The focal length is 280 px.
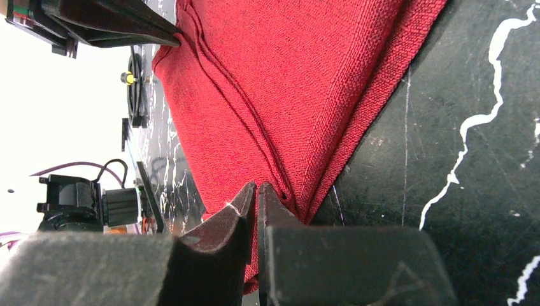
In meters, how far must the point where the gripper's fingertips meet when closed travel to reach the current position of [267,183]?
0.01

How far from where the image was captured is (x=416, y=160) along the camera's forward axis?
90 mm

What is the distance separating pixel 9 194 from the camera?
0.35 metres

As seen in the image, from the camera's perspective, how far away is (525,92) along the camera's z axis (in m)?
0.07

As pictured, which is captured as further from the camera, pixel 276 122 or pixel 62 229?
pixel 62 229

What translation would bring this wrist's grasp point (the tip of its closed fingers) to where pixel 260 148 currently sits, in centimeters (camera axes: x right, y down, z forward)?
(0.2, -2.1, 0.4)

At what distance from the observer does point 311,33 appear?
11.7cm

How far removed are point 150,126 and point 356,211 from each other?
405 millimetres

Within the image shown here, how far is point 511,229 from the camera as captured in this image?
0.07m

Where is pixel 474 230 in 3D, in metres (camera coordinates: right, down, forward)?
(0.057, 0.021, 0.077)

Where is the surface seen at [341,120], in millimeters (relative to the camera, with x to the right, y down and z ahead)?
(28, -14, 107)

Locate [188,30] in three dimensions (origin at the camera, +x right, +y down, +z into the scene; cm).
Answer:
(-7.4, -11.2, 24.7)

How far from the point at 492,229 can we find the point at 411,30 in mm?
63

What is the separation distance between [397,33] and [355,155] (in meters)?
0.04

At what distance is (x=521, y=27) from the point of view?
0.07 m

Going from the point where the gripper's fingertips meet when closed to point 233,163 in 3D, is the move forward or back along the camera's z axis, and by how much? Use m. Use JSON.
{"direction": "forward", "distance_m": 0.026}

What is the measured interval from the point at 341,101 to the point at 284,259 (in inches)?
3.08

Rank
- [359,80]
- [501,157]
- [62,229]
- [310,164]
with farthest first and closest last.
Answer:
[62,229] > [310,164] > [359,80] > [501,157]

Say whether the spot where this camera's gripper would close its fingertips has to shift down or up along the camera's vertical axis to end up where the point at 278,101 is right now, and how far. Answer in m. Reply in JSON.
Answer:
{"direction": "up", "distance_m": 0.045}

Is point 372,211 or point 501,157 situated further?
point 372,211

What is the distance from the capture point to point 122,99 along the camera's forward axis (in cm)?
65.1

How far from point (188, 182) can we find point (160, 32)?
14.5 centimetres

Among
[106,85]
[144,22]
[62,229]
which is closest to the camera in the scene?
[144,22]

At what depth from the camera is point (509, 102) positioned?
0.07 metres

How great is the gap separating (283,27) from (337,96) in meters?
0.05

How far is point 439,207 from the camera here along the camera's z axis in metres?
0.08
